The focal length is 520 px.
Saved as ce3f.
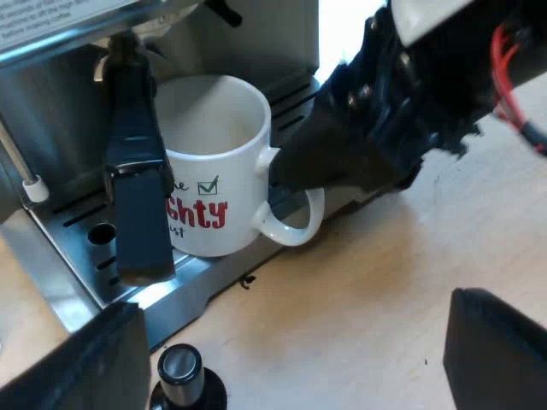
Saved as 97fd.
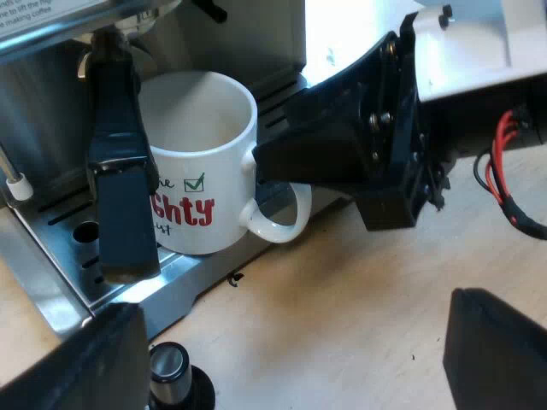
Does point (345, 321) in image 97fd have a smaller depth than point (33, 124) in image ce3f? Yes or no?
no
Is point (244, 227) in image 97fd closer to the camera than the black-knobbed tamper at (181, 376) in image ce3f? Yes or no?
no
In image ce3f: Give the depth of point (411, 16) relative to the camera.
about 19.3 centimeters
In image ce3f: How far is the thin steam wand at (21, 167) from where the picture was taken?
about 32.6 centimeters
